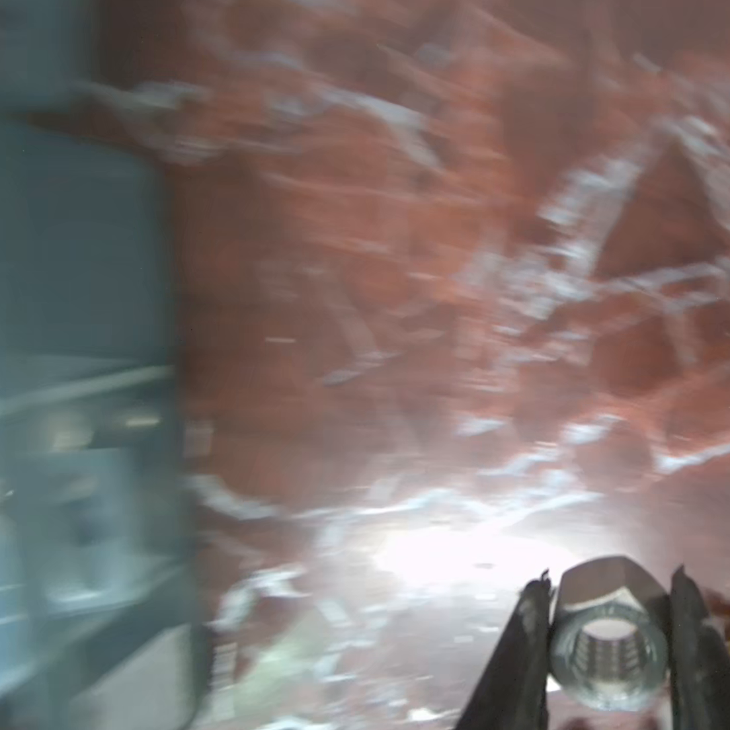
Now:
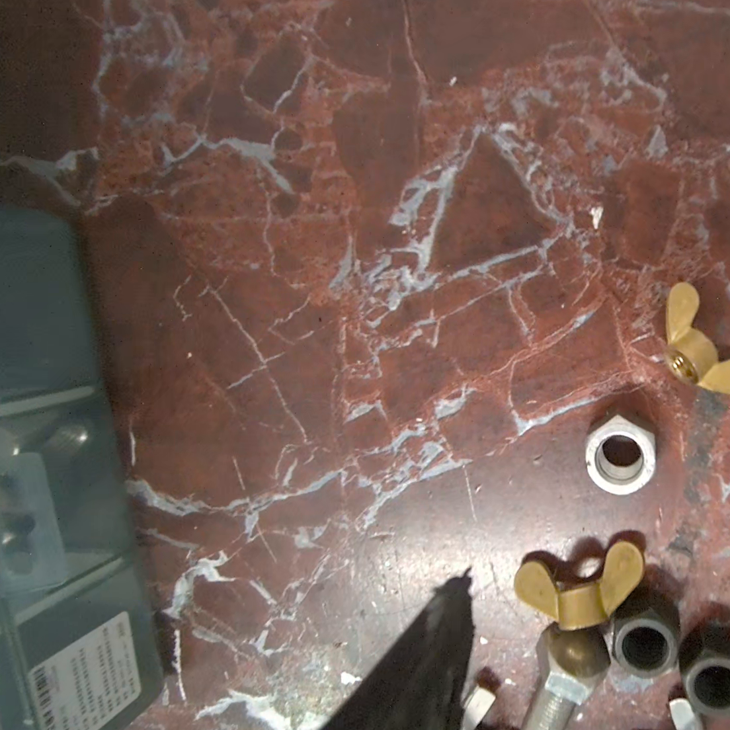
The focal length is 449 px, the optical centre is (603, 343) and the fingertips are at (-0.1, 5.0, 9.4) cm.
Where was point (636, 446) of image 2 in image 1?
out of view
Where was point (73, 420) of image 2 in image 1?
[141, 403]
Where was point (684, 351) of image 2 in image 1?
out of view
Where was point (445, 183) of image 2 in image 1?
[622, 183]
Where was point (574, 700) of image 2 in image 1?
out of view
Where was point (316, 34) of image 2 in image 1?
out of view
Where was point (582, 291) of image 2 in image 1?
out of view
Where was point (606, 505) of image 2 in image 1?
out of view
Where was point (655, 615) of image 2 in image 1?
out of view
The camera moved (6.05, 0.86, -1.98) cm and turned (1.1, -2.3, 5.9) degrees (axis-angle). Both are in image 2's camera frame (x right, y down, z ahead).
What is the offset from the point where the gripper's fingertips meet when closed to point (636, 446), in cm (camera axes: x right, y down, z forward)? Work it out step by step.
Same point in image 1: out of view, so can't triangulate
Estimated depth ≈ 16.1 cm
Right of the camera ≈ 1.2 cm
Down from the camera ≈ 3.5 cm
Offset = (right, down, depth) - fingertips = (1.2, 3.5, 16.1) - (-0.1, 5.0, 9.4) = (1.3, -1.5, 6.7) cm
Between the fingers? no
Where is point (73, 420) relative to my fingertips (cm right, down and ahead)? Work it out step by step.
Same point in image 1: (141, 403)
Lens distortion: small
Without the rotation = (141, 403) rotated by (-1.1, 2.3, -5.9) degrees = (184, 454)
Disparity in x = 184 - 73 = 111 px
Pixels from centre = 184 - 603 = -419 px
Depth = (focal length * move right - pixels from centre * move ahead) / disparity = (449 * 6.05 - (-419) * (-1.98)) / 111 = (2716.45 - 829.62) / 111 = 1886.83 / 111 = 17.0 cm
Right of the camera ≈ -20.2 cm
Down from the camera ≈ 2.7 cm
Offset = (right, down, depth) - fingertips = (-20.2, 2.7, 17.0) - (-0.1, 5.0, 9.4) = (-20.1, -2.3, 7.6) cm
Between the fingers? no
